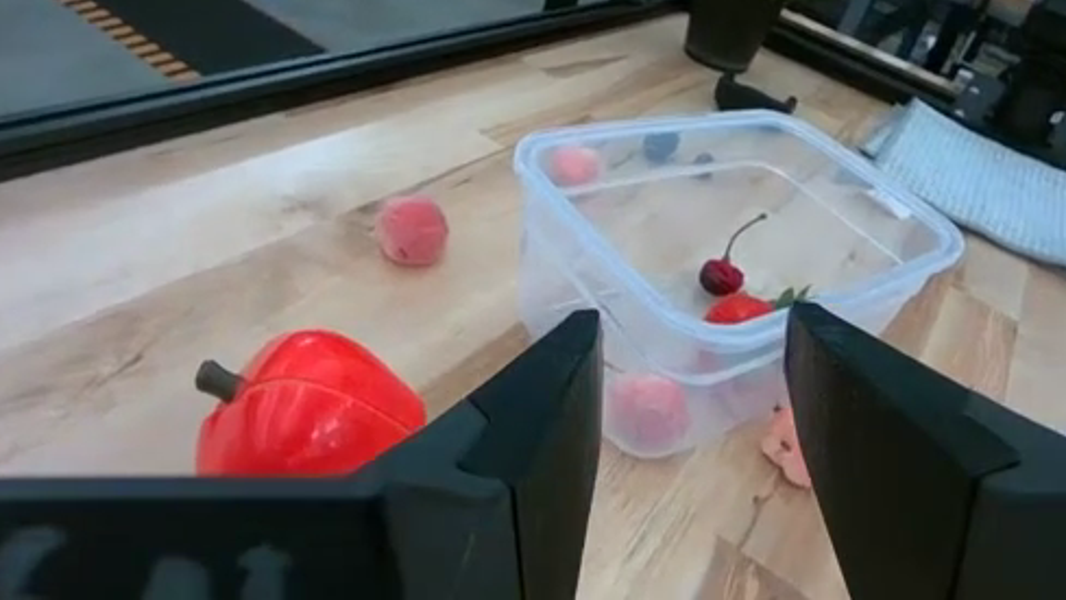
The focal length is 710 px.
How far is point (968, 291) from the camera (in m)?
0.438
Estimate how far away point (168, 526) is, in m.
0.036
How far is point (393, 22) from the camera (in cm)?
263.9
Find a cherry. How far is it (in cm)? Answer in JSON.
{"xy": [724, 276], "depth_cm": 35.5}
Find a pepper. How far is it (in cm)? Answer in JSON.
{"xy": [308, 404], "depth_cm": 18.9}
